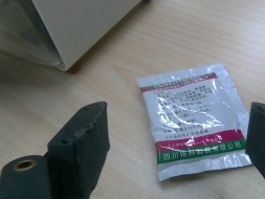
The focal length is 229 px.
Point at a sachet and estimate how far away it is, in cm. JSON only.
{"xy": [194, 121], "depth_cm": 15.0}
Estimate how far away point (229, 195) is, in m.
0.129
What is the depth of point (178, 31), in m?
0.217
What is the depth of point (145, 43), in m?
0.210
